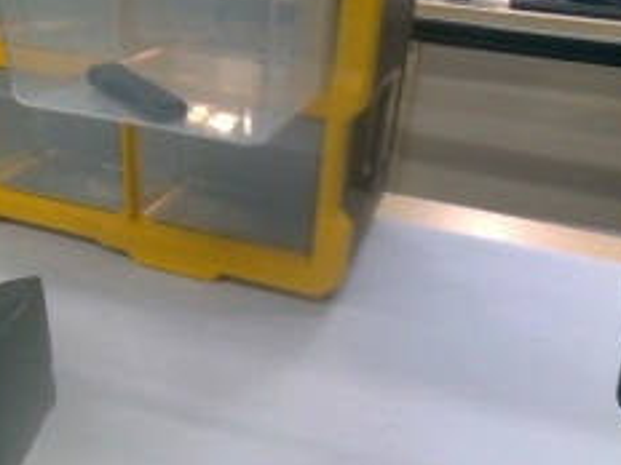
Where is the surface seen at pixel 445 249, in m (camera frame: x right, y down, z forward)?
(0.092, 0.012, 0.405)

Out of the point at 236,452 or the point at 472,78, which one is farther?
the point at 472,78

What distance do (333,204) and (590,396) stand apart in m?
0.156

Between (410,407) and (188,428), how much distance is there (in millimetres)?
100

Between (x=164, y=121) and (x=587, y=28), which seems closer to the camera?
(x=164, y=121)

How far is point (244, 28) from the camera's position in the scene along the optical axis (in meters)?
0.206

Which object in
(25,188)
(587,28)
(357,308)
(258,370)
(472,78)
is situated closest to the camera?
(258,370)

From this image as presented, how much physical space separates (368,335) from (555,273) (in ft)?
0.507

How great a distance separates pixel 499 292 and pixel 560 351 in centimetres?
5.7

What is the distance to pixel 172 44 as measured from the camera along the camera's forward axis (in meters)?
0.211

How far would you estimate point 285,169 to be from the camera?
31.5cm

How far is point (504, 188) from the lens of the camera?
153.7cm

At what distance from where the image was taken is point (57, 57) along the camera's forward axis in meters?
0.224

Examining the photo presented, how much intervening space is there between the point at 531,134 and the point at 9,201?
1.338 metres

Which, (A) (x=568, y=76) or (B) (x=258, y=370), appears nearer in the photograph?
(B) (x=258, y=370)

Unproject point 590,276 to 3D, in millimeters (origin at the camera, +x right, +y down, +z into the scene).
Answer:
(182, 29, 387)

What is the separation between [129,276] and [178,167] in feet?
0.234

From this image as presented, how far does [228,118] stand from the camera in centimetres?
21.6

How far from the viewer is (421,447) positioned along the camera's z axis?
24.4 centimetres

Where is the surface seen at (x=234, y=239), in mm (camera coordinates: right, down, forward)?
(-45, 4, 342)

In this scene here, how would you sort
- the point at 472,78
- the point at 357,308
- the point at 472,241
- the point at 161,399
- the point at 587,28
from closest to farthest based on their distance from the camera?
the point at 161,399, the point at 357,308, the point at 472,241, the point at 587,28, the point at 472,78

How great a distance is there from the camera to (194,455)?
0.229m

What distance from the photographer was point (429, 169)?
1.571m
